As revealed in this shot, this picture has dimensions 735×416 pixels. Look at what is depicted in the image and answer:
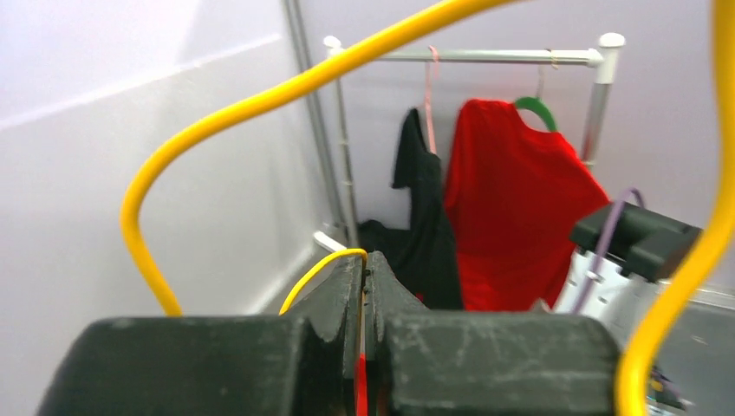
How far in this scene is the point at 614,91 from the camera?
0.689m

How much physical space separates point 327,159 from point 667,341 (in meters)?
0.894

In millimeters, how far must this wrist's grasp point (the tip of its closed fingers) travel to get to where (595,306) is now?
371

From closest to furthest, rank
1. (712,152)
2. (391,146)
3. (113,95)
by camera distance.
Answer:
(113,95)
(712,152)
(391,146)

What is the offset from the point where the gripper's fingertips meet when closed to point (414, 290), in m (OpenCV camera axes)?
(0.103, 0.152, 0.642)

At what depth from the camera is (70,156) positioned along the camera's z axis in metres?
0.557

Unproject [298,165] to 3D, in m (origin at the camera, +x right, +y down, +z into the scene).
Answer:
(-0.187, -0.124, 1.027)

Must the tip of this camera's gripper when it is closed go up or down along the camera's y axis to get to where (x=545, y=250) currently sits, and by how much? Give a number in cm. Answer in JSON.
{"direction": "down", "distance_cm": 5.6}

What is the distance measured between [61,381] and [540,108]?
719 mm

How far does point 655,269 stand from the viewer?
36.4cm

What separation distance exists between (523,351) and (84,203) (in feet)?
2.352

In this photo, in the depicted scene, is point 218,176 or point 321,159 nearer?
point 218,176

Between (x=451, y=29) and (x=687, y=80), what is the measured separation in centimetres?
42.3

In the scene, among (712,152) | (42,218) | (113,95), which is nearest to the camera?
(42,218)

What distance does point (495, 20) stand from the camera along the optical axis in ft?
2.334

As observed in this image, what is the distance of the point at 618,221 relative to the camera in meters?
0.423

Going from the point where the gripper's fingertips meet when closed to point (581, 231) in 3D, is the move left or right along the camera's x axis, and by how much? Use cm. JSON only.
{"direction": "right", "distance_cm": 24.5}

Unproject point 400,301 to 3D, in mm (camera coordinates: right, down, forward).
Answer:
(8, 22, 91)

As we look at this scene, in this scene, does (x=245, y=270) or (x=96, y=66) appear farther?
(x=245, y=270)

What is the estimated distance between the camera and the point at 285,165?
98.0 cm

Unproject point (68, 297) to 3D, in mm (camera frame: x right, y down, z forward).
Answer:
(-470, 137, 582)

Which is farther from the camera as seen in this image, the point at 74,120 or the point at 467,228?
the point at 467,228

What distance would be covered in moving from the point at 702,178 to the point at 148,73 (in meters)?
1.031

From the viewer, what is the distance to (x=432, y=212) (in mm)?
640

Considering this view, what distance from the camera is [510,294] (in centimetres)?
78.0

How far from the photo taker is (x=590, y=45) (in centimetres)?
66.7

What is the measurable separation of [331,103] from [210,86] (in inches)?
13.46
